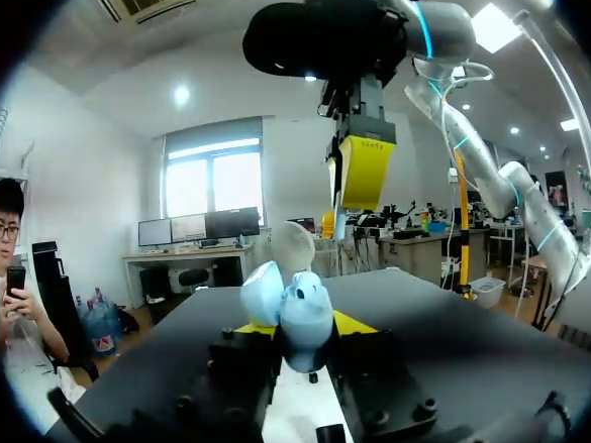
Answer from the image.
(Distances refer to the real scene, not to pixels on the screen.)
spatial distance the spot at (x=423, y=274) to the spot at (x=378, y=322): 52.3 inches
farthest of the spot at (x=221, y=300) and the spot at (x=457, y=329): the spot at (x=221, y=300)
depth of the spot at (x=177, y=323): 14.7 inches
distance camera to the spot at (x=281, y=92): 90.0 inches
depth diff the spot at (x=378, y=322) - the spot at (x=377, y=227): -56.2 inches
